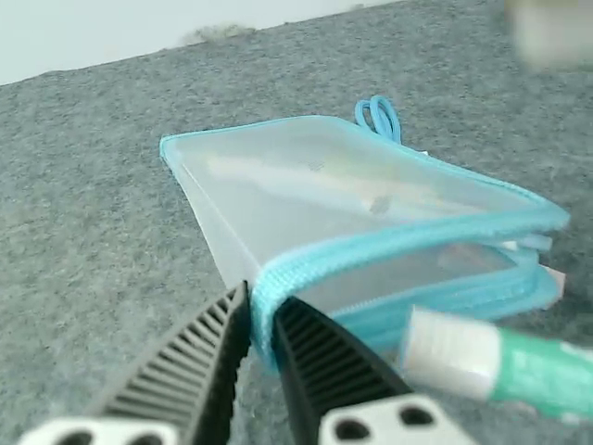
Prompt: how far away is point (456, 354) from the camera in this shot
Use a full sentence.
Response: Measured from the camera, point (456, 354) is 11.3 centimetres away.

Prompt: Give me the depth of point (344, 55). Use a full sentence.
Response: Along the camera's viewing axis, point (344, 55) is 36.5 centimetres out.

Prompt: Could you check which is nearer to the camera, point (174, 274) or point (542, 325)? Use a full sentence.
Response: Between point (174, 274) and point (542, 325), the one more in the foreground is point (542, 325).

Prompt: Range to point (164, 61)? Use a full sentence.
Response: Point (164, 61) has a depth from the camera of 38.3 centimetres.

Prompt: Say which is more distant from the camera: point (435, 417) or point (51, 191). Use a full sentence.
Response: Comparing how far point (435, 417) and point (51, 191) are from the camera, the farther is point (51, 191).

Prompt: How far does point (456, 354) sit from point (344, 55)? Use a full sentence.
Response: The 3D distance between point (344, 55) and point (456, 354) comes to 31.2 centimetres.

